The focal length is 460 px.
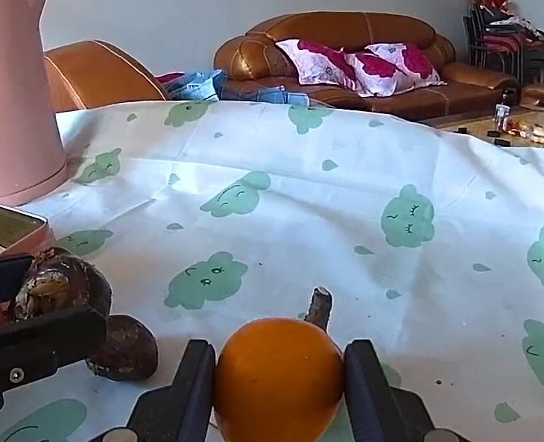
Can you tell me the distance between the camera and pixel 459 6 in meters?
3.82

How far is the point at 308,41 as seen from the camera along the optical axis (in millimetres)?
2527

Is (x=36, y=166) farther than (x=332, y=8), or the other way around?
(x=332, y=8)

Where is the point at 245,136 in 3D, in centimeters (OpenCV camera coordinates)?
(-2.5, -8.1, 43.4)

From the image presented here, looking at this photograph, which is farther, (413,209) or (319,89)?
(319,89)

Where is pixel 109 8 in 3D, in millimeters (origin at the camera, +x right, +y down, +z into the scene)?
(-915, -1199, 2266)

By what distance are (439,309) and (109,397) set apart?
189 millimetres

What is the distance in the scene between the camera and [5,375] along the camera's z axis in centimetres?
10.6

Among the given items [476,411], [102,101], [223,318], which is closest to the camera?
[476,411]

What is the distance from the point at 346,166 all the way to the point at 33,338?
31.5cm

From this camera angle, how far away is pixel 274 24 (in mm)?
2637

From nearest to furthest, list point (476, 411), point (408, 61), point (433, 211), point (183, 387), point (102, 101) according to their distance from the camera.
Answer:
point (183, 387) → point (476, 411) → point (433, 211) → point (102, 101) → point (408, 61)

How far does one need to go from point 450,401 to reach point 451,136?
25.5 cm

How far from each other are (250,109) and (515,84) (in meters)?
3.37

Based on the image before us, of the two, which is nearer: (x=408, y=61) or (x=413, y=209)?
(x=413, y=209)

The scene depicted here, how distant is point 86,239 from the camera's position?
33.8 cm

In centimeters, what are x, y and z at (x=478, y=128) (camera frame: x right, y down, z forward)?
(86.3, -39.1, 175.4)

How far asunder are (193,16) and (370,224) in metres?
2.60

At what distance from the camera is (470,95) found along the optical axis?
109.45 inches

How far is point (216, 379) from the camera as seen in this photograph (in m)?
0.11

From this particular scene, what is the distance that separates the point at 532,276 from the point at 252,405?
25.9 centimetres

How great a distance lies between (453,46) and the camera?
3667 mm

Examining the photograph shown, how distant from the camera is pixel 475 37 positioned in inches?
141.30
